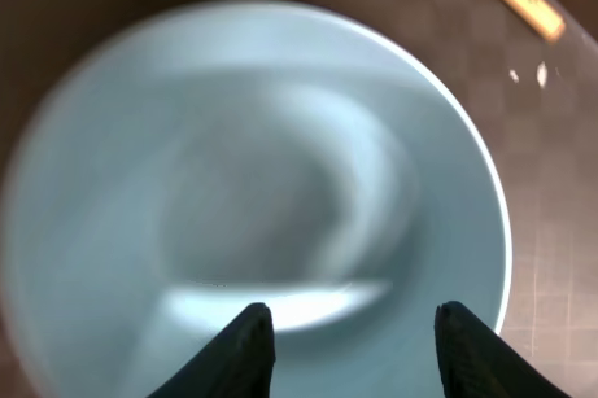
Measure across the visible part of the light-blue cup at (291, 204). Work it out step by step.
True size ≈ 17.4 cm
Edge pixels: (1, 204), (503, 204)
Apparent size = 503 - 1 = 502 px
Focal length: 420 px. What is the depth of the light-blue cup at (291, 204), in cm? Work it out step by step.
Distance from the camera = focal length * true size / apparent size = 420 * 17.4 / 502 = 14.6 cm
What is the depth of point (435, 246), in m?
0.144
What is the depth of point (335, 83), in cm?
13.5
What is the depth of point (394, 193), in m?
0.141
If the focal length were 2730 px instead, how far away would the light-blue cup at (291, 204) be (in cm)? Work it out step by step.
Distance from the camera = focal length * true size / apparent size = 2730 * 17.4 / 502 = 94.6 cm
